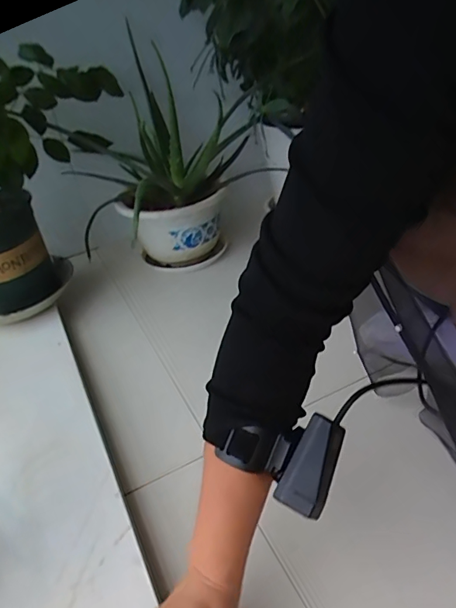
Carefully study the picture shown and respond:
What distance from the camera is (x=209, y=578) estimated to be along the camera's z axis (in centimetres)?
32.6

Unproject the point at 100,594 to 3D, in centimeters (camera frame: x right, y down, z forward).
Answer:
(-11.2, 25.5, 40.1)

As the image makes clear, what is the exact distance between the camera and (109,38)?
716 mm

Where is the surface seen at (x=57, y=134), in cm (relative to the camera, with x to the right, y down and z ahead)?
(-27.8, -27.6, 74.4)

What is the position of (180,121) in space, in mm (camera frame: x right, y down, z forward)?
(-80, -306, 767)

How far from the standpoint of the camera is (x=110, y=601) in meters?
0.396

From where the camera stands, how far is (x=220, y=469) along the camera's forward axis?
1.126 feet

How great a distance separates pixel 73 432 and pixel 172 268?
0.392 meters

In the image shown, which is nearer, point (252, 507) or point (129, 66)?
point (252, 507)

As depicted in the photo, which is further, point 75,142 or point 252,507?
point 75,142

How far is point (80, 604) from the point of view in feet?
1.301

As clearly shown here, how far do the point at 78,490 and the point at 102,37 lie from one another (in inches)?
24.87

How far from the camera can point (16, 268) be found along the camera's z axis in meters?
0.702

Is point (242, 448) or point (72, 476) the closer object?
point (242, 448)

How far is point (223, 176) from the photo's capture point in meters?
0.852

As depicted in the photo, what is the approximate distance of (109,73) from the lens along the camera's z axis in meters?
0.777

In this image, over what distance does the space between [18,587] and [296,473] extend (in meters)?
0.292

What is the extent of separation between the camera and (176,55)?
27.86 inches

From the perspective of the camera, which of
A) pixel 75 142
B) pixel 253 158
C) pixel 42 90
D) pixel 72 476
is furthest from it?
pixel 253 158

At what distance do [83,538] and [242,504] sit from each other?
0.202 meters

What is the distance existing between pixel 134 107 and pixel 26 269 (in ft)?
1.084

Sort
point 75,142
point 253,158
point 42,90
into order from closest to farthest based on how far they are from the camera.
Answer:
point 42,90
point 75,142
point 253,158

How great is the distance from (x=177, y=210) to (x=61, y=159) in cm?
20.7
